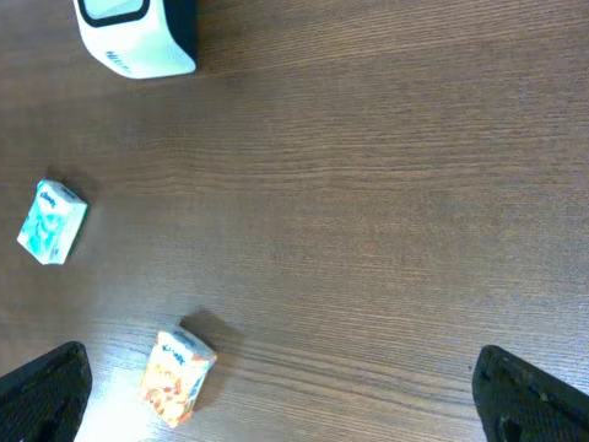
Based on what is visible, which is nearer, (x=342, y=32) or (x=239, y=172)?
(x=342, y=32)

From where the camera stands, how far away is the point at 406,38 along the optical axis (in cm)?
30.5

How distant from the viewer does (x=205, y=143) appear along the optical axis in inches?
14.44

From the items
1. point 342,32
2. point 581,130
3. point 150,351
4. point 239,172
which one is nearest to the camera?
point 581,130

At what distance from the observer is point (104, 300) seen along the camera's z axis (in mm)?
410

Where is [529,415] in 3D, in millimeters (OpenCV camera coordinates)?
(44, 37, 76)

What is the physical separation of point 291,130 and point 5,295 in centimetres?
40.5

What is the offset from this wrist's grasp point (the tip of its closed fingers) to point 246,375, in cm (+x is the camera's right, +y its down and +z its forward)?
(-4.0, 10.3, 25.9)

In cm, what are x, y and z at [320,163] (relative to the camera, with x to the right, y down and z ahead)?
(2.1, -4.7, 32.9)

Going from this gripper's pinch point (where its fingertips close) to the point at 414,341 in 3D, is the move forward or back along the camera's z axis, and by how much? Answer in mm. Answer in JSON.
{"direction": "forward", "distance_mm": 210}

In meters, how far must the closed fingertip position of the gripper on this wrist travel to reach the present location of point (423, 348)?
0.239

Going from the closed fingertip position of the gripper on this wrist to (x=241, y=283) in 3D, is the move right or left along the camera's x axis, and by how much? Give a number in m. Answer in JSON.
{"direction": "left", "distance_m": 0.044}

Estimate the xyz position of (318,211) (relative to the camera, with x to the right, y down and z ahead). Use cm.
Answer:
(1.9, -0.8, 33.0)

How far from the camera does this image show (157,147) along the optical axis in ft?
1.264

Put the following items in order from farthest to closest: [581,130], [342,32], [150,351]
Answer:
[150,351], [342,32], [581,130]

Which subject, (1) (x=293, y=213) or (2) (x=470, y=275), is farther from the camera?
(1) (x=293, y=213)

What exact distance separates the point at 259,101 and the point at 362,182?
116 millimetres

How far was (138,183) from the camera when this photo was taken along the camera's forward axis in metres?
0.394

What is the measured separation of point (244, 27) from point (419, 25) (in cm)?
14.9

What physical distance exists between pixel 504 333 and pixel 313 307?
0.462 feet

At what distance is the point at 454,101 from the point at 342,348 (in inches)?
8.17

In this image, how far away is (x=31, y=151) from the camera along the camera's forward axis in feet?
1.467

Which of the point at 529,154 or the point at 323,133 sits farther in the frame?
the point at 323,133

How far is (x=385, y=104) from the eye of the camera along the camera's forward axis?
0.311 m

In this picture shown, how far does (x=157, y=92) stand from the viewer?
0.386m

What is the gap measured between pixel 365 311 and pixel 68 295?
32.5 centimetres

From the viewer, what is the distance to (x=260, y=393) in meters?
0.349
